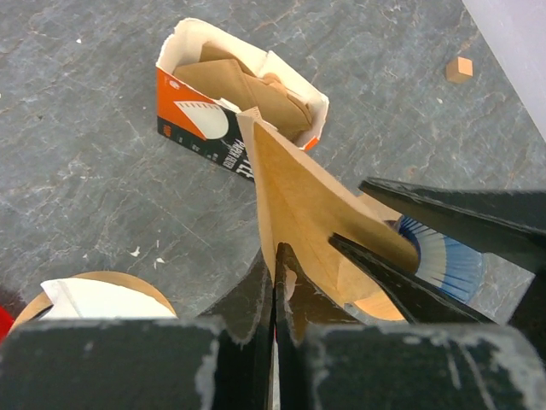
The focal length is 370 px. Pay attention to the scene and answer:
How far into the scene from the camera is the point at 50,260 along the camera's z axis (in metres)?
0.351

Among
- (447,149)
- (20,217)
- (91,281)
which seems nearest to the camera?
(91,281)

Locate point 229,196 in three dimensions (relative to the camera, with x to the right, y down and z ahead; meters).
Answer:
(-0.049, -0.010, 0.412)

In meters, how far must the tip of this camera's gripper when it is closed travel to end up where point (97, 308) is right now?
0.115

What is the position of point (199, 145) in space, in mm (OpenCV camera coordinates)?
(-77, -61, 385)

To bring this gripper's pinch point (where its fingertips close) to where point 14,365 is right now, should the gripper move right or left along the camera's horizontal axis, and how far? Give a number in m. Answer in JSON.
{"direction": "left", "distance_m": 0.023}

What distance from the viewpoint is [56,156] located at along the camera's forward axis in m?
0.369

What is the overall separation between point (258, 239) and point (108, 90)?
0.741 feet

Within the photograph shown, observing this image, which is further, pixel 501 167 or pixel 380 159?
pixel 501 167

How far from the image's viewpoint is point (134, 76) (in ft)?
1.327

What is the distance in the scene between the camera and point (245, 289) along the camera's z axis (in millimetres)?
96

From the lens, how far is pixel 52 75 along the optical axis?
0.381 m

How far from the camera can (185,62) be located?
348 mm

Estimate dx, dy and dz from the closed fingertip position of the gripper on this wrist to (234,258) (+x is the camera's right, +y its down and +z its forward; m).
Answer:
(-0.043, 0.039, 0.252)

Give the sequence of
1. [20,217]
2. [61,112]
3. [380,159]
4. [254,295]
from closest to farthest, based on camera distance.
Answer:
[254,295] → [20,217] → [61,112] → [380,159]

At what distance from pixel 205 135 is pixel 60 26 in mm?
205

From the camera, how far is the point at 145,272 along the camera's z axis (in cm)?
37.3

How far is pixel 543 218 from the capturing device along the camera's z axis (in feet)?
0.334

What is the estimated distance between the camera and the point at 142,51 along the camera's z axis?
0.412 meters

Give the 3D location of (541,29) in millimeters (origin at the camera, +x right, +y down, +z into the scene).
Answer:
(398, -260, 535)

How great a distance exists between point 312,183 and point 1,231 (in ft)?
1.118

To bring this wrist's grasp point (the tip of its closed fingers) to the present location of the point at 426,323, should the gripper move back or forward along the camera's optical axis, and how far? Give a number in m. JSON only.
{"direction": "back", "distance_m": 0.038}

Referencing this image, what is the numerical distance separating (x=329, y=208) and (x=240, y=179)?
11.14 inches

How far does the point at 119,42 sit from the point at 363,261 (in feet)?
1.282

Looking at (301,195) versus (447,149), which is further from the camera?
(447,149)

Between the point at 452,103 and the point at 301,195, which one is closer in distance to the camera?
the point at 301,195

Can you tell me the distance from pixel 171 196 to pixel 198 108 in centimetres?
11.6
